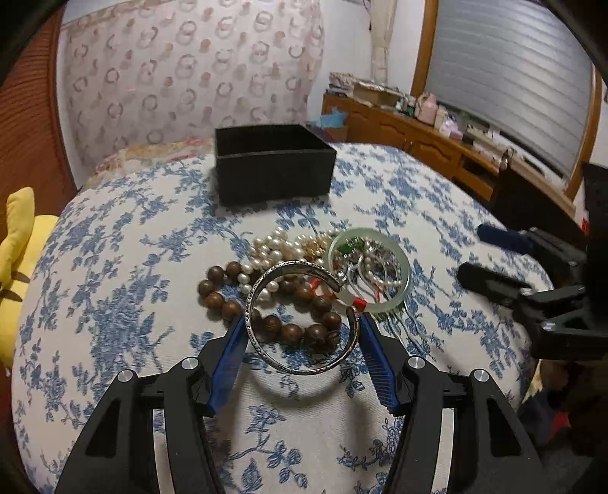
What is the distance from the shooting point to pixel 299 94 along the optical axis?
1781mm

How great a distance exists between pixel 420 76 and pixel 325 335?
7.231 ft

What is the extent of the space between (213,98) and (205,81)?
0.594ft

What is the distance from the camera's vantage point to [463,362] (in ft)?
0.445

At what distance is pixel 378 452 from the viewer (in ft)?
0.308

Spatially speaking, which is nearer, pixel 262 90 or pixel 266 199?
pixel 266 199

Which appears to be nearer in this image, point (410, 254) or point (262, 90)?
point (410, 254)

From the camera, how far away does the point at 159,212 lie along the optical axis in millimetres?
222

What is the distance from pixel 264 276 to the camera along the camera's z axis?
4.75 inches

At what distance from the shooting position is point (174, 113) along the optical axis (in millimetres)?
1446

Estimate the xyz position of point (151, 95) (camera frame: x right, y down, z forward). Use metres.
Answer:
(-1.226, -1.310, 1.233)

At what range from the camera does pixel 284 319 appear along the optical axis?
0.153 meters

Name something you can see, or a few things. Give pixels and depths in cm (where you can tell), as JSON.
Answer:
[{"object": "black open box", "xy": [274, 179], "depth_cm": 23.3}, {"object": "bed cover", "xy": [114, 304], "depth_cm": 13.8}, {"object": "silver bangle", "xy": [300, 365]}, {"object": "pale green ring bracelet", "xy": [395, 300]}]

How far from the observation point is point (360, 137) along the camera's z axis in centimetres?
169.3

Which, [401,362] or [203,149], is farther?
[203,149]

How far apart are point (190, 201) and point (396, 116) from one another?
5.386 feet

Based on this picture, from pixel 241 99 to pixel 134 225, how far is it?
200.1cm

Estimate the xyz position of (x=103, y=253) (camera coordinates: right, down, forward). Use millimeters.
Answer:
(-200, -5, 171)
